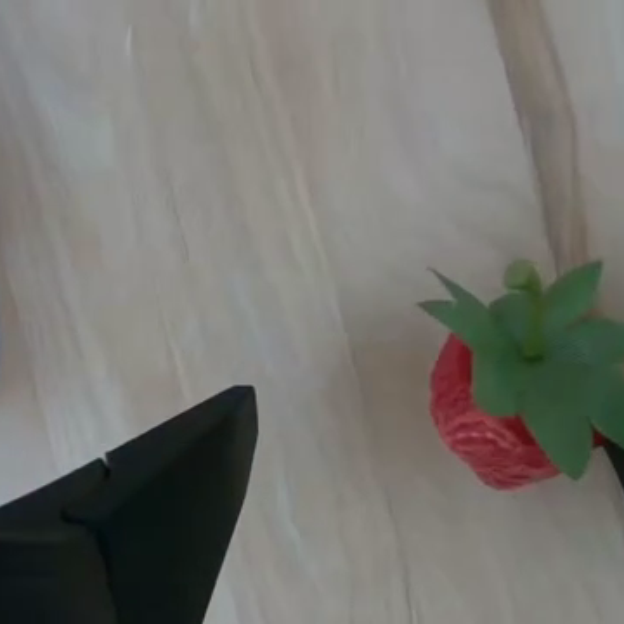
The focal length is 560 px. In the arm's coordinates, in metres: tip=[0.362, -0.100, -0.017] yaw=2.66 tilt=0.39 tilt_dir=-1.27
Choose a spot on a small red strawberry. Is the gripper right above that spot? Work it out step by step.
Small red strawberry: pixel (531, 389)
Going straight down, the gripper lands at: (439, 415)
Error right in the picture: about 0.018 m
Error up in the picture: about 0.011 m
Picture right, in the arm's axes = (cos(yaw), sin(yaw)) = (cos(2.66), sin(2.66)) = (-0.886, 0.463)
Picture up, in the arm's axes = (-sin(yaw), cos(yaw)) = (-0.463, -0.886)
Move = error right * picture right + error up * picture up = 0.018 * (-0.886, 0.463) + 0.011 * (-0.463, -0.886) = (-0.021, -0.001) m
Target = tip + move = (0.362, -0.100) + (-0.021, -0.001) = (0.341, -0.101) m
Distance to move = sqrt((-0.021)^2 + (-0.001)^2) = 0.021 m
Lined up (within 0.02 m)? 0.021 >= 0.02, so no
